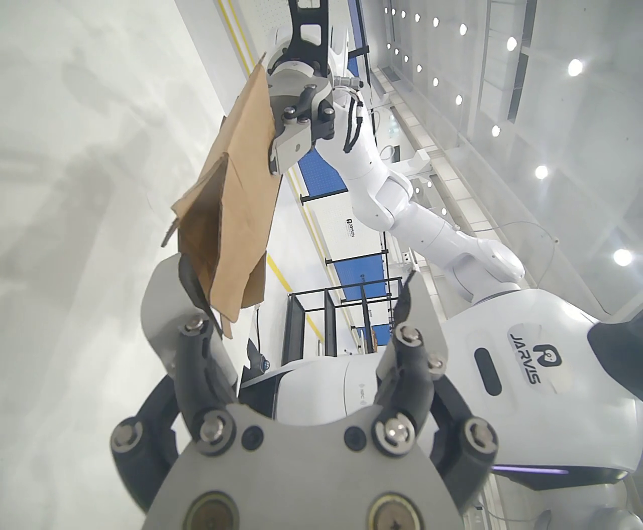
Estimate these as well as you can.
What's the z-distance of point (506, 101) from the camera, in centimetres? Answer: 354
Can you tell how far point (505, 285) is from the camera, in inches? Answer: 18
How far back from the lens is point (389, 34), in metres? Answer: 5.10
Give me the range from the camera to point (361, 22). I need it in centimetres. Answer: 204
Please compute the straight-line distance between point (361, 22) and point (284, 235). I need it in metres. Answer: 2.11
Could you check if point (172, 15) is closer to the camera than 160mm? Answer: No
